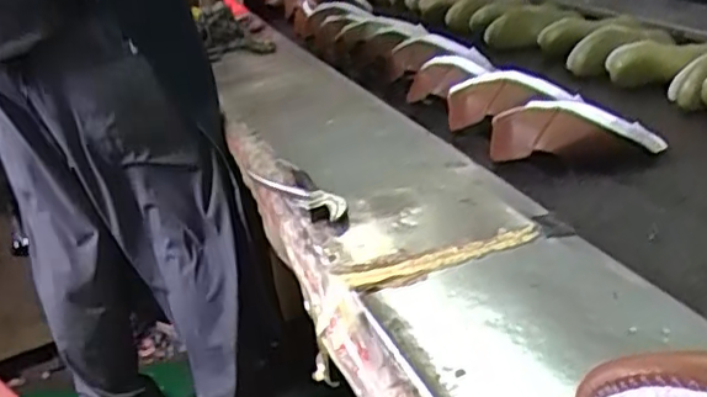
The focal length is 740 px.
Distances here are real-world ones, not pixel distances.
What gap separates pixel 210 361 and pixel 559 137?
70.2 cm

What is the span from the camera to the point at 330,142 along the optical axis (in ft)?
3.312

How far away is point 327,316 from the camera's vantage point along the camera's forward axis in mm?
642

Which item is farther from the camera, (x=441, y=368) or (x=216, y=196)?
(x=216, y=196)

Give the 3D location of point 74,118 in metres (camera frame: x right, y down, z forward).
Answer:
(-0.446, -0.127, 1.188)

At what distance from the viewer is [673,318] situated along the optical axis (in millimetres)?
554

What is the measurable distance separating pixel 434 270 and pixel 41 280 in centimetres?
94.0

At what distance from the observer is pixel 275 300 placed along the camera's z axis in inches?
56.50

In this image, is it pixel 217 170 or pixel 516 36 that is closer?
pixel 217 170

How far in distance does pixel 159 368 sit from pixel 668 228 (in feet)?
4.156

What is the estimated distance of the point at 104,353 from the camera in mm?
1306

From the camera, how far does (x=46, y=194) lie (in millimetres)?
1333

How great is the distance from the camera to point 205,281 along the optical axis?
117.5cm

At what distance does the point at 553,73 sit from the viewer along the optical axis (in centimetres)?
131.5

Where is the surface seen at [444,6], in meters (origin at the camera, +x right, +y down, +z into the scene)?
(0.165, -0.348, 1.350)

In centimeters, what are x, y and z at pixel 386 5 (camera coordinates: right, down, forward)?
(6.8, -40.5, 155.8)

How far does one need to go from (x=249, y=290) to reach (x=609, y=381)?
1.060 metres

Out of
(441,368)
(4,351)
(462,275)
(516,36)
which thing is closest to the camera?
(441,368)

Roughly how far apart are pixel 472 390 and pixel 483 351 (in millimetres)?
36

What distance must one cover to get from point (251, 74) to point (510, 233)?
76.4 centimetres

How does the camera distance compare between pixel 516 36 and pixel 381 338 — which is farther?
pixel 516 36

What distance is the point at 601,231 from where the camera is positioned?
0.731m

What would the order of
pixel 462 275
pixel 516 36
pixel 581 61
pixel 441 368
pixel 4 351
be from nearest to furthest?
pixel 441 368, pixel 462 275, pixel 581 61, pixel 516 36, pixel 4 351
